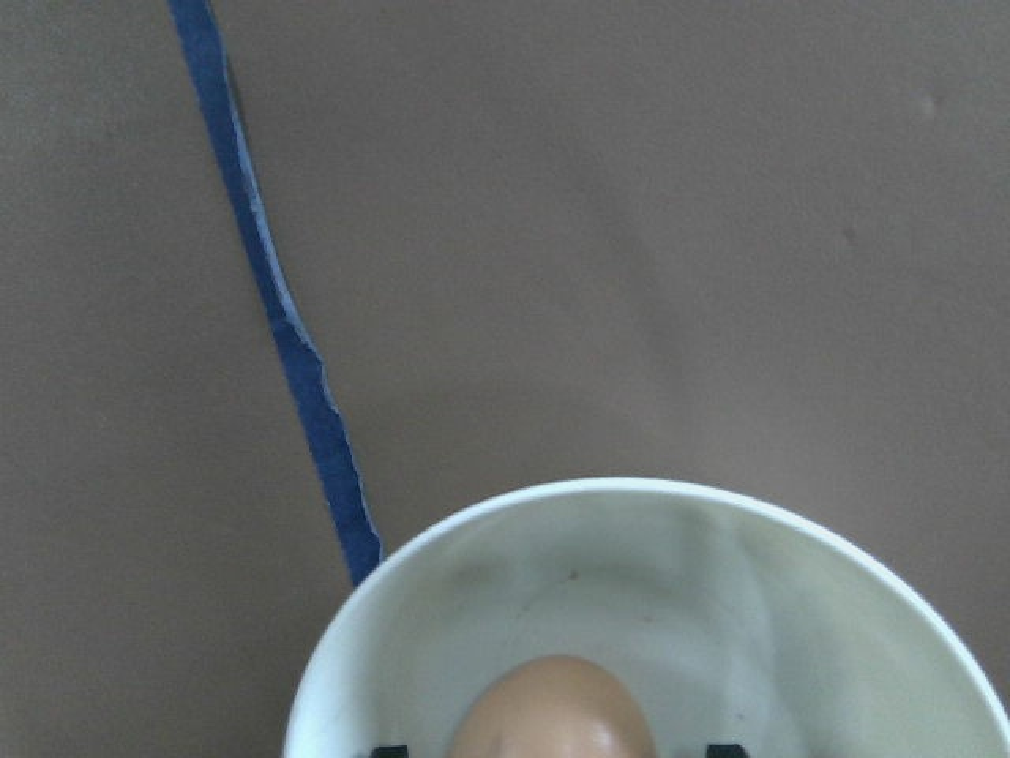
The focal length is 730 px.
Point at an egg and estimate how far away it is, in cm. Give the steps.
Position in the image: (559, 706)
Endpoints: (472, 706), (638, 706)
Size in pixels = 638 - 472 = 166 px
Actual size ≈ 3.7 cm
Distance = focal length * actual size / size in pixels = 730 * 3.7 / 166 = 16.3 cm
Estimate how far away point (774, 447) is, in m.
0.157
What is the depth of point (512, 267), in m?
0.162
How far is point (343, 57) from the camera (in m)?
0.163
